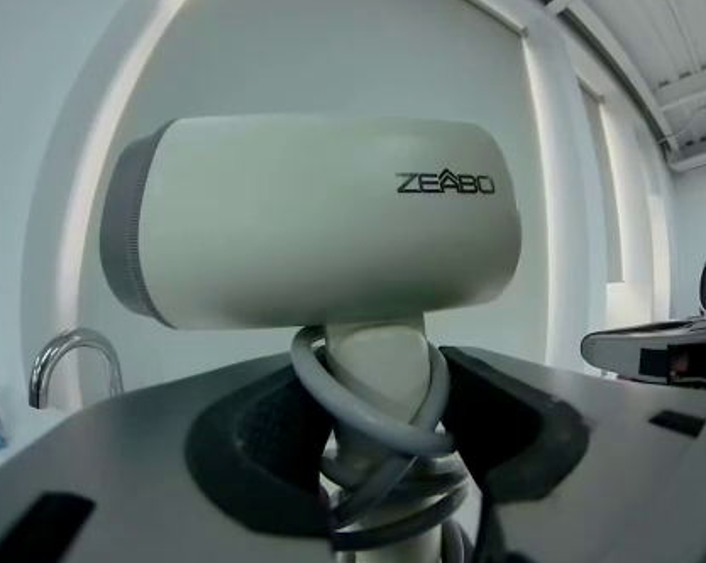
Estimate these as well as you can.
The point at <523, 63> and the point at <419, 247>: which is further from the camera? That's the point at <523, 63>.
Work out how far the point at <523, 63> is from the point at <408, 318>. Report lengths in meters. approx 1.524 m
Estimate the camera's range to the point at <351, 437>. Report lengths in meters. Approximately 0.087 m.
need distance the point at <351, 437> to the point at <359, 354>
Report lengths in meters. I get 0.032 m.
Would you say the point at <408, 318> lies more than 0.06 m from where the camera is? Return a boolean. True
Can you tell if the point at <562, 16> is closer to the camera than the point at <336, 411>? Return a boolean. False
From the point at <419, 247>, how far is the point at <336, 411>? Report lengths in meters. About 0.054 m, straight-line.
